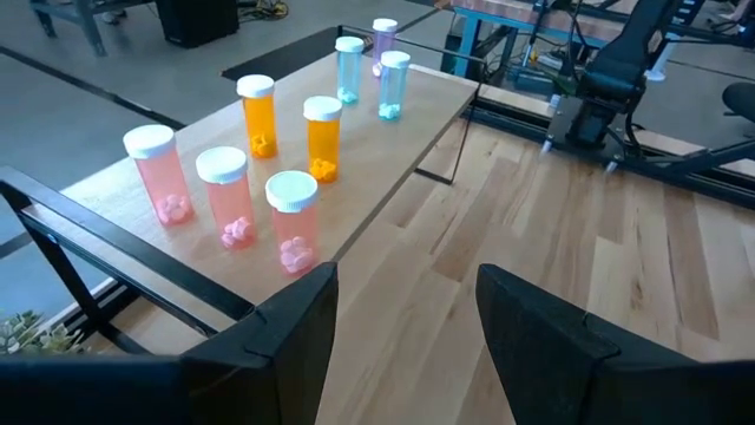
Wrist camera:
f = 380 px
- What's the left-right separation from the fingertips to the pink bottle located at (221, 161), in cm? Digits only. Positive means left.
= +9.7
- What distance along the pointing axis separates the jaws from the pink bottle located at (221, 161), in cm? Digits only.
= 10.8
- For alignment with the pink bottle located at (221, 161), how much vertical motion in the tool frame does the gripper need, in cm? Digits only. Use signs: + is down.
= -1.2
